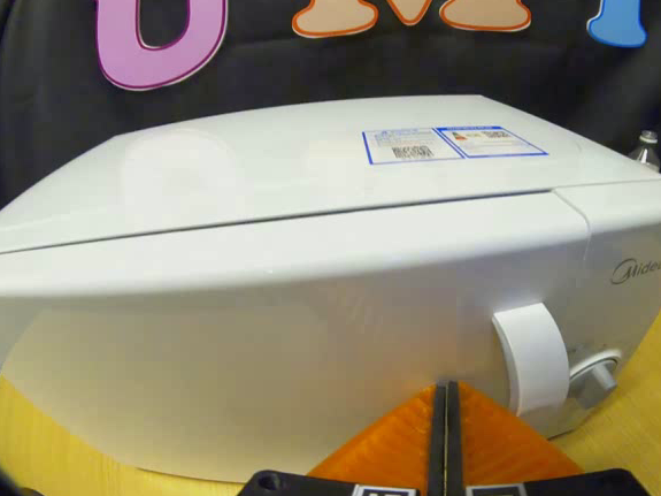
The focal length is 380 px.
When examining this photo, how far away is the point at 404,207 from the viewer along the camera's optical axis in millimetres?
115

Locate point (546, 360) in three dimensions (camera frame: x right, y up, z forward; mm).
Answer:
(70, -45, 103)

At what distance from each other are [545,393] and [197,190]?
16.4 cm

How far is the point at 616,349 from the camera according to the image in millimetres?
138

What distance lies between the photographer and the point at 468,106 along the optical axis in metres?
0.246

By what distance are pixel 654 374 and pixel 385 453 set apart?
13.25 inches

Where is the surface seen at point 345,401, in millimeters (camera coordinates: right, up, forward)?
(2, -71, 139)

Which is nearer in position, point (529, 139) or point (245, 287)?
point (245, 287)

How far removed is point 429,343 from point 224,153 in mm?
152

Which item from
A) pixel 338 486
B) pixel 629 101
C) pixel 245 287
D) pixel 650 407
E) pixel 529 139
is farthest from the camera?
pixel 629 101

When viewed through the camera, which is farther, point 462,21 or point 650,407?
point 462,21

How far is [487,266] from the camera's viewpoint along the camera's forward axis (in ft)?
0.330

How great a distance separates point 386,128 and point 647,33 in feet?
2.037

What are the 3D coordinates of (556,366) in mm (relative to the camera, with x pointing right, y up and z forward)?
(74, -49, 103)

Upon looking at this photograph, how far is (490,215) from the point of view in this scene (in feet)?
0.344

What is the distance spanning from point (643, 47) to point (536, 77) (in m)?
0.251

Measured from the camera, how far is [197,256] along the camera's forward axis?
109 millimetres

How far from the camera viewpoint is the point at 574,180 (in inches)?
4.61

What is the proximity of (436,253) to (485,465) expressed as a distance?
72mm

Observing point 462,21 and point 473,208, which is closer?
point 473,208

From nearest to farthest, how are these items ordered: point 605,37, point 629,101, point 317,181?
point 317,181, point 605,37, point 629,101

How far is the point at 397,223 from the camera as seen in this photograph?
0.356ft

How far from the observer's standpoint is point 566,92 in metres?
0.446
